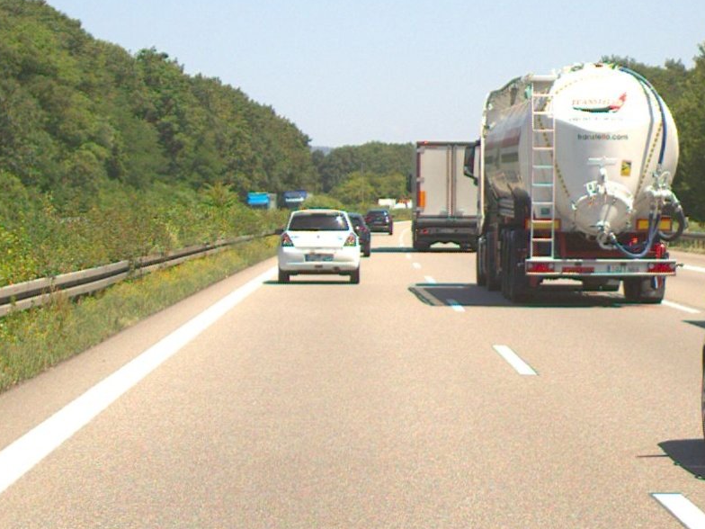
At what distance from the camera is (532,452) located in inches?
759

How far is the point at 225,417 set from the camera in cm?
2232

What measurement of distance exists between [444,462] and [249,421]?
319 cm

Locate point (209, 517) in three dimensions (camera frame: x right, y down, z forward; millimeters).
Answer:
(-703, 1234, 15123)

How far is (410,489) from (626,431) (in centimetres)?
463

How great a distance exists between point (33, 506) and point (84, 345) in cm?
1555

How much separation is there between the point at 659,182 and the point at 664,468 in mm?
28860

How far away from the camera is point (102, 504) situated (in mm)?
15757

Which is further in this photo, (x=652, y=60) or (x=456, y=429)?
(x=652, y=60)

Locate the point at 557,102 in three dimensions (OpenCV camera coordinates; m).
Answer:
(3.28, -2.57, 49.08)

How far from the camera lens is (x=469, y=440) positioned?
20167 millimetres

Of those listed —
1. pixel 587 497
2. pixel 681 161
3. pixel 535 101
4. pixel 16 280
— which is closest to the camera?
pixel 587 497

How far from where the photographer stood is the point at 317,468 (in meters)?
18.0

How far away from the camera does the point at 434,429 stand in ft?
69.0

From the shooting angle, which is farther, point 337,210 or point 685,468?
point 337,210

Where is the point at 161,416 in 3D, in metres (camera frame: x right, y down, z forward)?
(-1.38, 1.09, 22.23)

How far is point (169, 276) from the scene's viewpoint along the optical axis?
49925 mm

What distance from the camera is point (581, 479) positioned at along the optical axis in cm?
1744

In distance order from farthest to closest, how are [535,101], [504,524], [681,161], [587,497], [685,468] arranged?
[535,101]
[681,161]
[685,468]
[587,497]
[504,524]

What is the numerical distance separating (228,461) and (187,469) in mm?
716

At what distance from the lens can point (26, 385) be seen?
2545 centimetres

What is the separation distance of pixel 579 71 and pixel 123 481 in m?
30.4

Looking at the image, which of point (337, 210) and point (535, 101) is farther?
point (337, 210)
